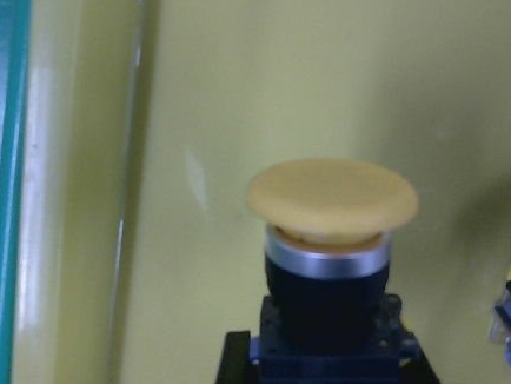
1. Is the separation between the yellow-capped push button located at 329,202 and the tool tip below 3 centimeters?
No.
